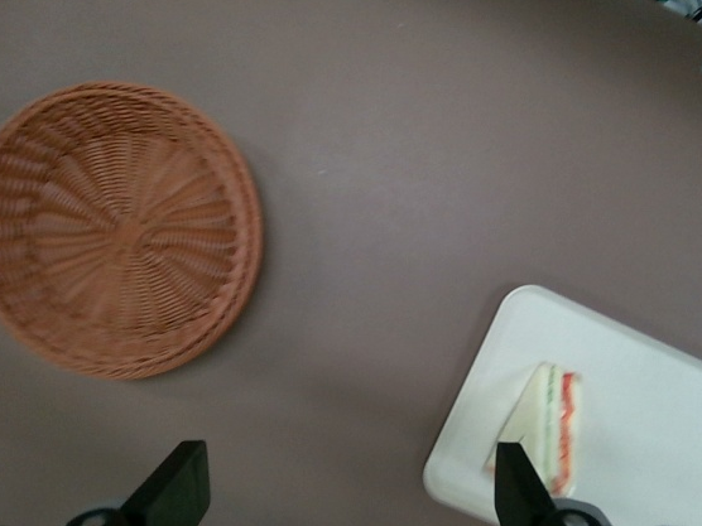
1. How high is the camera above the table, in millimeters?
547
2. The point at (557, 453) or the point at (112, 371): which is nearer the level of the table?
point at (112, 371)
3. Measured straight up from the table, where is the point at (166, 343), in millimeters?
33
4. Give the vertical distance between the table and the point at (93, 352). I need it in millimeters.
38
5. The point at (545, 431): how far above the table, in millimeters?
72
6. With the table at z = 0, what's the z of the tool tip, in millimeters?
386
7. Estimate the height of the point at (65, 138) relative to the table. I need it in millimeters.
25
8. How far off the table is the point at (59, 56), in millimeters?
0
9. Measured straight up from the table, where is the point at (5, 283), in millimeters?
40
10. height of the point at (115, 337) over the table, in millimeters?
19
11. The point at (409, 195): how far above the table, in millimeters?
0
